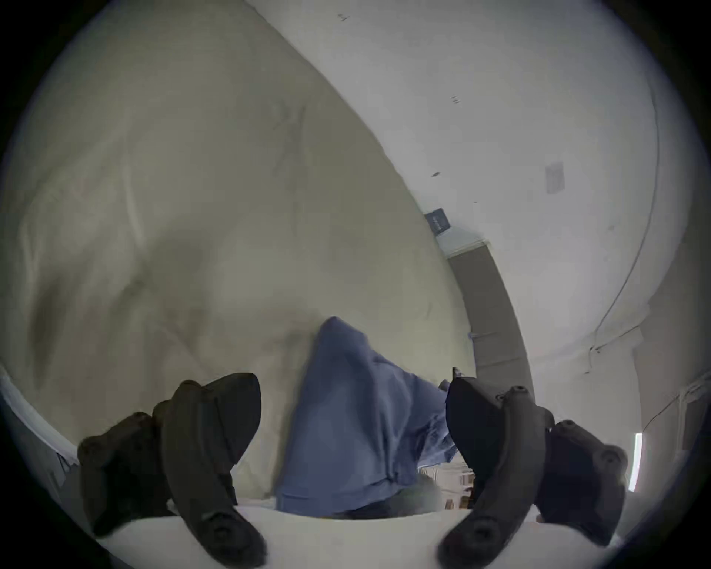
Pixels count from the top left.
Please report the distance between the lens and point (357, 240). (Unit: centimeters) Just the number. 30.4
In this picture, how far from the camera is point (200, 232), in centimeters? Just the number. 11.3
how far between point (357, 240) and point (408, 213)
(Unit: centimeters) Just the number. 50.4
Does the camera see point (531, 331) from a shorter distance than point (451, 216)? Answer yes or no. No.
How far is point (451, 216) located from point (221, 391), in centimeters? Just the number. 141.7
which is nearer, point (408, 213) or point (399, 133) point (408, 213)
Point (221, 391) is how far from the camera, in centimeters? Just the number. 6.6
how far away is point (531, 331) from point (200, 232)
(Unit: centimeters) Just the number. 302.3
